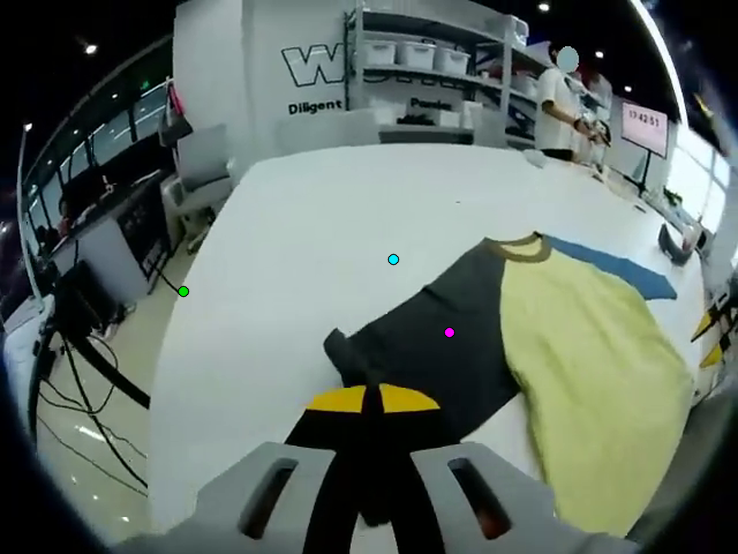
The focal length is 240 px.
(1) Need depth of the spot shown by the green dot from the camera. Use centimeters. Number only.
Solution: 26.8
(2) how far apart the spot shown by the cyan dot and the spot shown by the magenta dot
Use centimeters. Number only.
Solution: 12.6
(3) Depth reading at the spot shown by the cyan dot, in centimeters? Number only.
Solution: 30.9
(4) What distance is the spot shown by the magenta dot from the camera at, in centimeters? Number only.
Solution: 21.9
